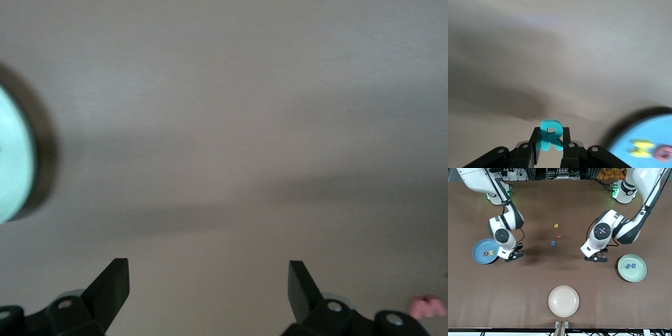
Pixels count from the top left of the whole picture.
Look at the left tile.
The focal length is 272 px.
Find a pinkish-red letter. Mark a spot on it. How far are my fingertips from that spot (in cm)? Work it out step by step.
Where the fingertips would meet: at (209, 273), depth: about 16.4 cm
Pinkish-red letter: at (428, 305), depth: about 31.3 cm
Ahead = object depth - fingertip depth = 31.3 - 16.4 = 14.9 cm
Right of the fingertips: about 24.5 cm
Down from the fingertips: about 9.4 cm
Total distance = sqrt(ahead^2 + right^2 + down^2) = sqrt(14.9^2 + 24.5^2 + 9.4^2) = 30.2 cm
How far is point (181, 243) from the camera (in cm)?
32.3
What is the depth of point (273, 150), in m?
0.28
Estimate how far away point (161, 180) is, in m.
0.30
